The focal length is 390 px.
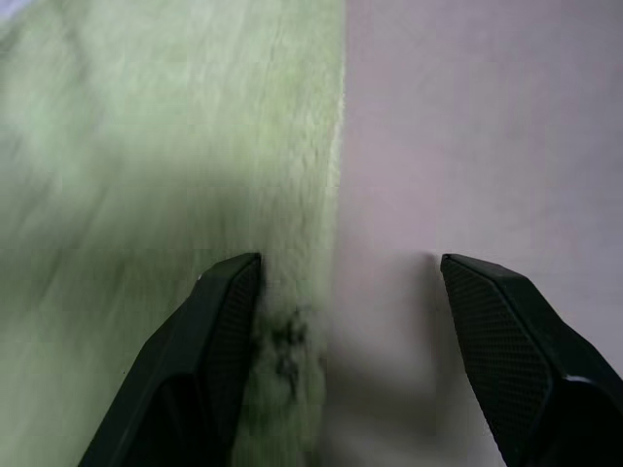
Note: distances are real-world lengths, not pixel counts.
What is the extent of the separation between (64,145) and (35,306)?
0.056 metres

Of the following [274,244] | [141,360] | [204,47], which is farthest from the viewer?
[204,47]

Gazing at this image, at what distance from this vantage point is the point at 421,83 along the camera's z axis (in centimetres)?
14.1

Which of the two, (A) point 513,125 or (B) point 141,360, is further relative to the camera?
(A) point 513,125

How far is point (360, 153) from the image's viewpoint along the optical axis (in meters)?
0.122

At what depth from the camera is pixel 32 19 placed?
0.151 m

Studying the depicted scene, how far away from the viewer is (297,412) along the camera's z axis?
0.277 feet

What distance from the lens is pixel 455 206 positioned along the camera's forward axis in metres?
0.117

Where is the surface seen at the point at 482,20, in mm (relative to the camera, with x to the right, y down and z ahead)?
(73, -92, 162)

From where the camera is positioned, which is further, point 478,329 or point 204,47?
point 204,47

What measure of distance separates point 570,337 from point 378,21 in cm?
14.2

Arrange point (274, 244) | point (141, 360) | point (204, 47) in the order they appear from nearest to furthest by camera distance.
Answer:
point (141, 360) → point (274, 244) → point (204, 47)

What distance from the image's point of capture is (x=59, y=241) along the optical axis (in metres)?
0.105

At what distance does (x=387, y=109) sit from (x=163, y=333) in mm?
104

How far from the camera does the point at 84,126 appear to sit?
0.421 feet

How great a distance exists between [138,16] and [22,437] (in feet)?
0.495

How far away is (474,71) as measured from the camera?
5.76 inches

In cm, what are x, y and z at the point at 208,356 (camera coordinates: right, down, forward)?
(-1.7, 2.0, 6.3)

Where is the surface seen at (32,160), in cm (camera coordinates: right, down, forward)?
(-8.9, -2.4, 12.1)

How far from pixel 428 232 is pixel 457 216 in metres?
0.011

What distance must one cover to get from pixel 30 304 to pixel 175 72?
3.61 inches

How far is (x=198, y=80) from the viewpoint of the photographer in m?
0.138

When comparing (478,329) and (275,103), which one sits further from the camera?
(275,103)
